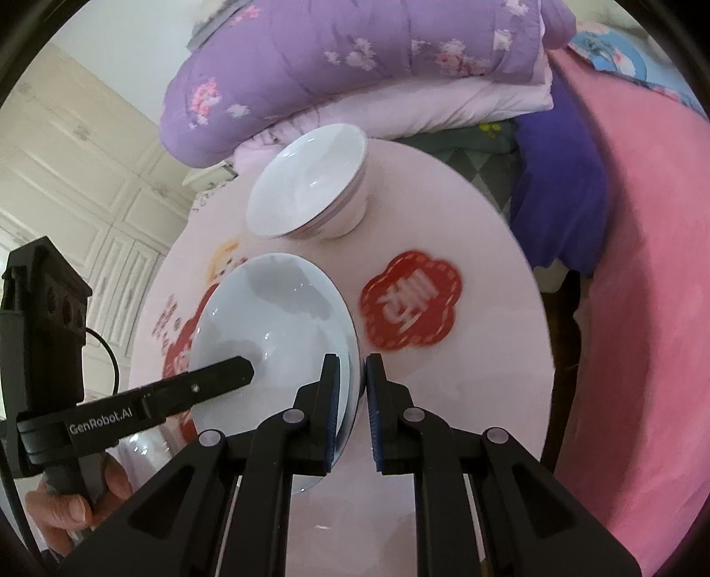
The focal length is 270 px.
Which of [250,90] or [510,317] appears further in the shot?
[250,90]

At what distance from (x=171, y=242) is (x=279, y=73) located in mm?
1741

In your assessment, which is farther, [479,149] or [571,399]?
[479,149]

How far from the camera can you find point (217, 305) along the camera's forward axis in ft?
0.473

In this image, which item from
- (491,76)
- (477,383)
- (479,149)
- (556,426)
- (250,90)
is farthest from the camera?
(479,149)

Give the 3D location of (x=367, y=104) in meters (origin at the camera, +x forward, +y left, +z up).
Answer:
(0.470, -0.035, 0.385)

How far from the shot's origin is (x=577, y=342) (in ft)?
1.574

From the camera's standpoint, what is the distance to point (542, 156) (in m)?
0.316

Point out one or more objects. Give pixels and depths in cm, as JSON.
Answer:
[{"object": "bowl", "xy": [306, 182], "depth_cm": 23.6}, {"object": "purple quilt", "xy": [355, 58], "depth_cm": 31.3}]

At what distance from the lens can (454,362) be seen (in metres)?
0.153

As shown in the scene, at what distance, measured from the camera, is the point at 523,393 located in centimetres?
12.5

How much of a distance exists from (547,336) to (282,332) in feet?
0.517

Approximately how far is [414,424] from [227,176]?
5.000 feet

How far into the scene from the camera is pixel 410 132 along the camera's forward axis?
1.625 ft

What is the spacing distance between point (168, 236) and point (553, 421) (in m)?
2.237

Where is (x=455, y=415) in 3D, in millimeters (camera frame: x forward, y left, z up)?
(140, -62, -74)

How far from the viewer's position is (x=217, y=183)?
4.443 ft

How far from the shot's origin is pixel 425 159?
0.736 ft
